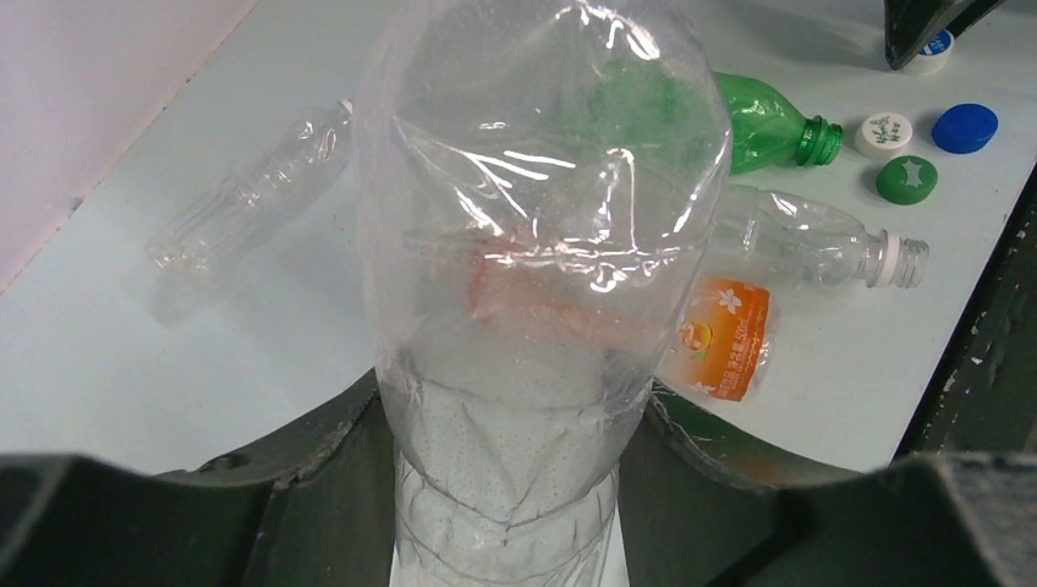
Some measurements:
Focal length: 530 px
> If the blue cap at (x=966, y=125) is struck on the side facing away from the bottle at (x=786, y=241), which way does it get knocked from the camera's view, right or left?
Left
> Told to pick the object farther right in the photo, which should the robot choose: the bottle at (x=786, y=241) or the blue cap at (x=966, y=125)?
The blue cap
